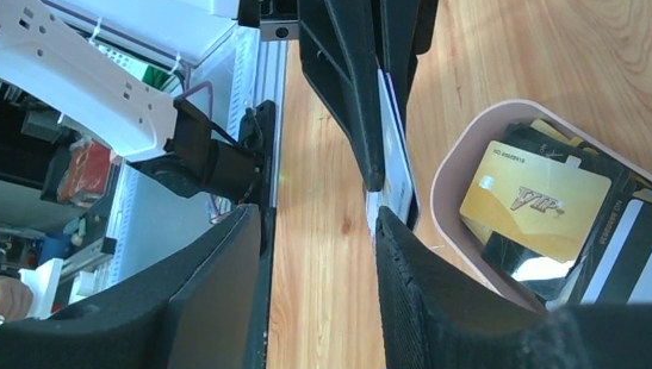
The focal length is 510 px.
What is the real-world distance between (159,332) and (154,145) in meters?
0.456

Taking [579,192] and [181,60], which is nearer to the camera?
[579,192]

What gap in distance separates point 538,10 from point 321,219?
26.9cm

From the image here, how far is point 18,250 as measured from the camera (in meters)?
4.138

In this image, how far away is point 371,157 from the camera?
0.590 feet

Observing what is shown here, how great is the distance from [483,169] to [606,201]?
8.2 cm

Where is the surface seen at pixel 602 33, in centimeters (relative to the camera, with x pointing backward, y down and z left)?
(-32.7, -9.9, -18.2)

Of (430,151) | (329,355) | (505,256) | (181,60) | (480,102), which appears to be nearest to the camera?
(505,256)

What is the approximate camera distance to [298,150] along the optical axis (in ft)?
1.894

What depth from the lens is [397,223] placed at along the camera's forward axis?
124mm

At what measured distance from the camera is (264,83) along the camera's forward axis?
68.7 cm

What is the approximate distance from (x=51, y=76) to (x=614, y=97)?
0.408 m

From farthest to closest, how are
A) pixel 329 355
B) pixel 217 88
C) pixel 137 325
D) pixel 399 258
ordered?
pixel 217 88, pixel 329 355, pixel 399 258, pixel 137 325

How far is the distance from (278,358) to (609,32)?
393 millimetres

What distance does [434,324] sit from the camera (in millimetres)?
68

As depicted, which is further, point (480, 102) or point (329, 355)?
point (329, 355)

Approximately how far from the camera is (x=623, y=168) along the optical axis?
0.272m

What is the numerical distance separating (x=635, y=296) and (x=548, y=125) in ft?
0.362

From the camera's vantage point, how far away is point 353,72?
6.92 inches

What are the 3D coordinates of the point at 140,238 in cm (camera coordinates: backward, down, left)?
(-87.7, 9.0, 31.3)

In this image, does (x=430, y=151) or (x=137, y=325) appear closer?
(x=137, y=325)

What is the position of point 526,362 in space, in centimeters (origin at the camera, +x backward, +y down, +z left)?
(-3.8, 1.3, -1.5)

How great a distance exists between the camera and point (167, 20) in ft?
2.734
